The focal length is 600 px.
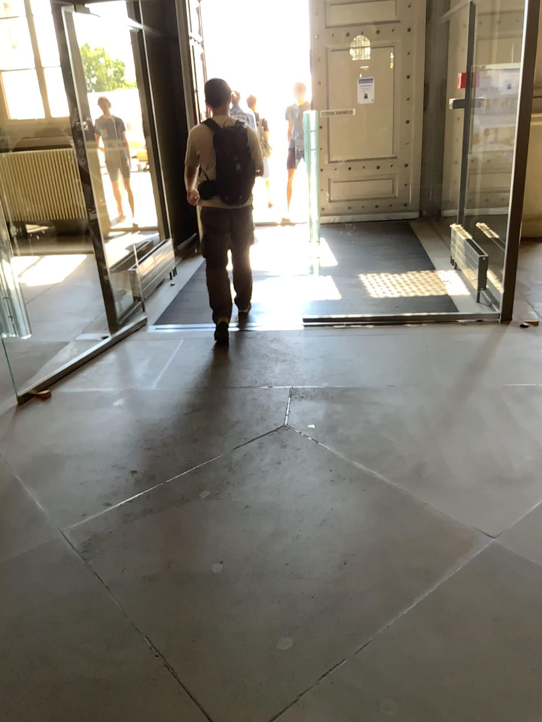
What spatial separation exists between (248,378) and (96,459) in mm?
1134

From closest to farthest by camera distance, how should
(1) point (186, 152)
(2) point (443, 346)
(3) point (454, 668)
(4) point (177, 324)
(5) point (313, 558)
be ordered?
(3) point (454, 668), (5) point (313, 558), (2) point (443, 346), (1) point (186, 152), (4) point (177, 324)

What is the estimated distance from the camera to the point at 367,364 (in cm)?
389

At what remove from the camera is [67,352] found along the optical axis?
433 cm

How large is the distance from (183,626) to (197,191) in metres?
3.18

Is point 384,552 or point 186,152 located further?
point 186,152

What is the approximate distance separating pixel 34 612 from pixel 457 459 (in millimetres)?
1897

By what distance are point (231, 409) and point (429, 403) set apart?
1109 mm

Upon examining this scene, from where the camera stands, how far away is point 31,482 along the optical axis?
2.90 metres

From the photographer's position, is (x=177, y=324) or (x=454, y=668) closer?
(x=454, y=668)

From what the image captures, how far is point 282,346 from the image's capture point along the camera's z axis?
13.9ft

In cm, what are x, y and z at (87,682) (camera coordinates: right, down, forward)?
(-56, 102, 187)

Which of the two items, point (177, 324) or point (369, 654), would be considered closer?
point (369, 654)

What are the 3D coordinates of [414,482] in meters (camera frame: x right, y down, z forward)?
(0.65, 0.58, 2.70)

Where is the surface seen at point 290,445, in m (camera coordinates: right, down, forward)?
(0.11, 0.47, 3.06)

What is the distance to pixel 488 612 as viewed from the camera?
2012 millimetres

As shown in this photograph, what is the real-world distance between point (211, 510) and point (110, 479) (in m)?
0.57

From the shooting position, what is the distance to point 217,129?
4160 mm

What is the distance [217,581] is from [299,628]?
1.23ft

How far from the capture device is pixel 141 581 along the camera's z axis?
2.25 metres

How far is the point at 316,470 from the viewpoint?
9.31 ft

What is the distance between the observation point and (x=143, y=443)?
3164 millimetres

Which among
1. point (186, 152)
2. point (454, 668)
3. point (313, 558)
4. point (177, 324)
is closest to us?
point (454, 668)
